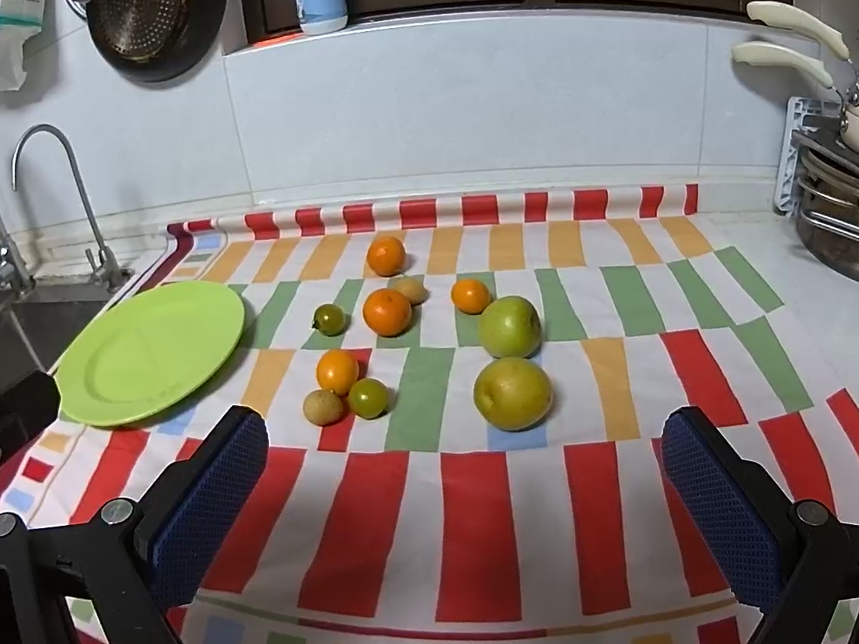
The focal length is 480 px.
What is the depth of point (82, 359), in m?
0.370
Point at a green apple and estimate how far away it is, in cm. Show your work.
Position in the image: (511, 389)
Opposite edges: (486, 366), (539, 419)
Span in the image = √((539 − 486)² + (419 − 366)²) = 75 px
Real span ≈ 4.9 cm
Depth = focal length × real span ÷ span in the image = 480 × 4.9 ÷ 75 = 31.4 cm
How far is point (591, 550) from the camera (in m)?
0.225
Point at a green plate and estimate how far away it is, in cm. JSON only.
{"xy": [144, 354], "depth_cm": 39.1}
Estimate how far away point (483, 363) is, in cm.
37.1
